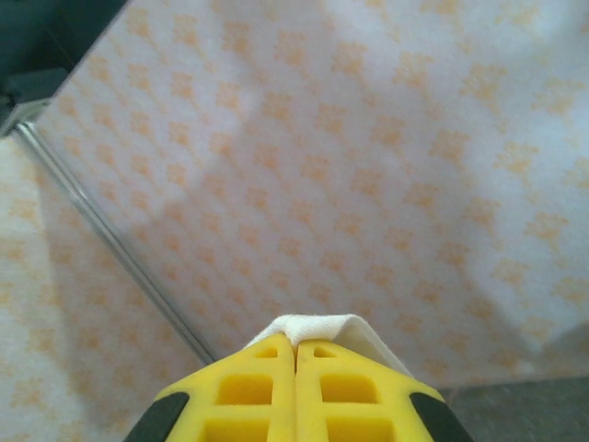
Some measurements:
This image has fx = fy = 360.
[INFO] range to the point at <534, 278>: 0.589 meters
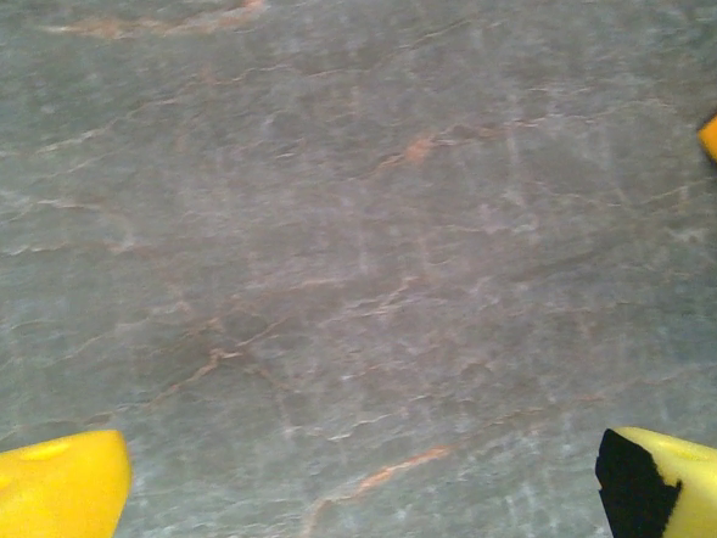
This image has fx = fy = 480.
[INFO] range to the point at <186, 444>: 0.226 meters
